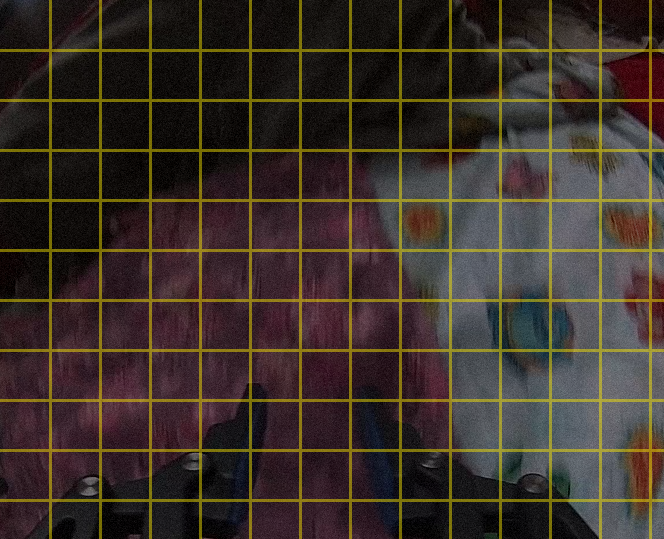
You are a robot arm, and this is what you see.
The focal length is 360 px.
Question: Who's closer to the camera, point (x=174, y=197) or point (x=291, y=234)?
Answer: point (x=291, y=234)

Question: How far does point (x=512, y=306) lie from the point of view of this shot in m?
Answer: 0.170

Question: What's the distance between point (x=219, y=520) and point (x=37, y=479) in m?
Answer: 0.264

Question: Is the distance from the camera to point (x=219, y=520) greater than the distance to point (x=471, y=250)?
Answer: no

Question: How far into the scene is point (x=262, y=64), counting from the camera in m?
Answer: 0.257

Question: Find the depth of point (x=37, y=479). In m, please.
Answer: 0.171

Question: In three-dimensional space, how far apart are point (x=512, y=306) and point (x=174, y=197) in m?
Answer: 0.285

